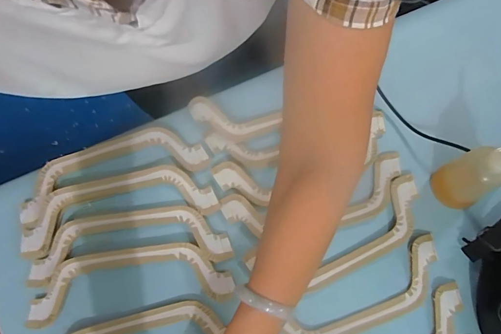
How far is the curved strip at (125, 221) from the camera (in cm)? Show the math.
Edges: (30, 269), (230, 241)
Actual span: about 27.9 cm
Apparent span = sqrt((230 - 30)^2 + (269 - 241)^2) = 202 px
Focal length: about 340 px
Depth = focal length * actual span / apparent span = 340 * 27.9 / 202 = 47.0 cm
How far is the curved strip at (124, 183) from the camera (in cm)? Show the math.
Edges: (20, 244), (210, 188)
Actual span: about 27.6 cm
Apparent span = sqrt((210 - 20)^2 + (244 - 188)^2) = 198 px
Depth = focal length * actual span / apparent span = 340 * 27.6 / 198 = 47.4 cm
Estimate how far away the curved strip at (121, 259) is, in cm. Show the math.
Edges: (29, 306), (231, 276)
Actual span: about 27.3 cm
Apparent span = sqrt((231 - 29)^2 + (306 - 276)^2) = 204 px
Depth = focal length * actual span / apparent span = 340 * 27.3 / 204 = 45.5 cm
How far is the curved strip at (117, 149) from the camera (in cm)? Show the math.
Edges: (19, 215), (205, 150)
Actual span: about 28.7 cm
Apparent span = sqrt((205 - 19)^2 + (215 - 150)^2) = 197 px
Depth = focal length * actual span / apparent span = 340 * 28.7 / 197 = 49.5 cm
